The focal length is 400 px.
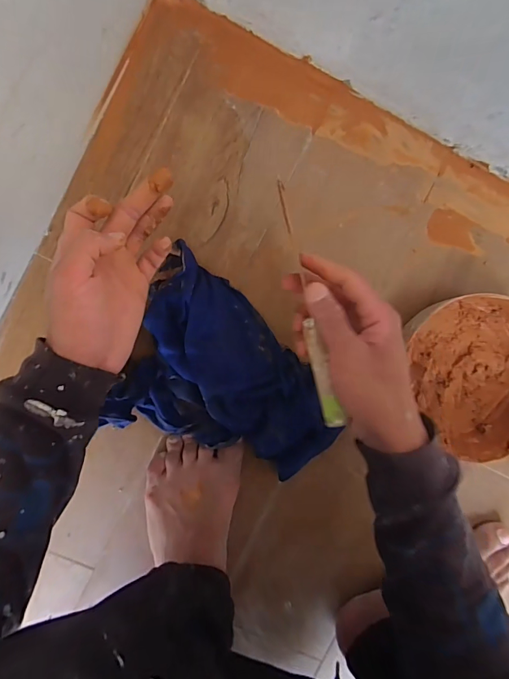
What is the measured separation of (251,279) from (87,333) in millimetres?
216

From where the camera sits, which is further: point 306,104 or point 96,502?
point 96,502

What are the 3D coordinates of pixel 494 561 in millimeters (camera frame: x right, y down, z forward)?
(292, 263, 534)

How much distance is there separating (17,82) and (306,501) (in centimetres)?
49.8

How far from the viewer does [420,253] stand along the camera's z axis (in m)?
0.458

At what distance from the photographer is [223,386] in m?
0.412

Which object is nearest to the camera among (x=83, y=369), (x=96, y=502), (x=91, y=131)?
(x=83, y=369)

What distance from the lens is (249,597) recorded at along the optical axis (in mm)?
531

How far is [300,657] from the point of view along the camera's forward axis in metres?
0.552

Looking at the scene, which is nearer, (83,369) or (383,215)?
(83,369)

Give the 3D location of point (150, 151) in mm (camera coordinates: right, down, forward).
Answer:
(-113, -205, 407)

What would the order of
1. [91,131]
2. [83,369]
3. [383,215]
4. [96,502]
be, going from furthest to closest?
[96,502] > [383,215] > [91,131] > [83,369]

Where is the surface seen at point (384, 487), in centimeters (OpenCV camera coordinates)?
(9.6, 10.5, 31.5)

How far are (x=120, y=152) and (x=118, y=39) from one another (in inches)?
4.16

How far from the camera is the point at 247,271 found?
443 millimetres

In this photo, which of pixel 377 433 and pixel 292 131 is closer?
pixel 377 433

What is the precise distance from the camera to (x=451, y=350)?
48.0 centimetres

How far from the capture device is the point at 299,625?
21.37 inches

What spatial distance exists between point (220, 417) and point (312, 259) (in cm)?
19.3

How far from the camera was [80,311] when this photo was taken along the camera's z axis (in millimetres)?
261

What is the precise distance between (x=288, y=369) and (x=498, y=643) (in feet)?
0.820

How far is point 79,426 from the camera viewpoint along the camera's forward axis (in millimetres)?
289

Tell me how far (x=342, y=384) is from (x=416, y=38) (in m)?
0.288
